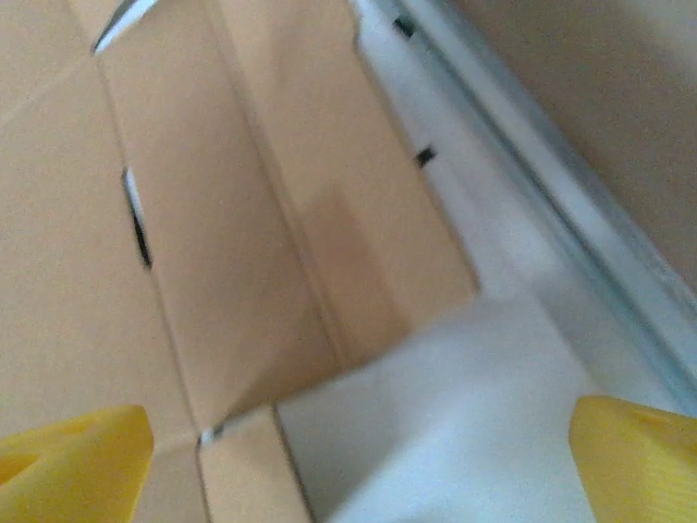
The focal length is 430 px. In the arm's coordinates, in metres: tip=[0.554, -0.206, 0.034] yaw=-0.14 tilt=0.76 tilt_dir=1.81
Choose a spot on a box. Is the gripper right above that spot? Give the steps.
Box: at (284, 245)
Spot straight below the gripper: (378, 417)
Offset right in the image ~ -0.026 m
Offset up in the image ~ 0.047 m
Image right, in the arm's axes = (cos(yaw), sin(yaw)) = (cos(-0.14), sin(-0.14)) = (0.990, -0.140)
Image up, in the arm's axes = (-sin(yaw), cos(yaw)) = (0.140, 0.990)
Move = offset right * image right + offset up * image up = -0.026 * (0.990, -0.140) + 0.047 * (0.140, 0.990) = (-0.019, 0.050) m
Goal = tip + move = (0.554, -0.206) + (-0.019, 0.050) = (0.535, -0.156) m
Length of the move = sqrt((-0.019)**2 + 0.050**2) = 0.053 m
Lined up (within 0.02 m)? 0.053 >= 0.02, so no
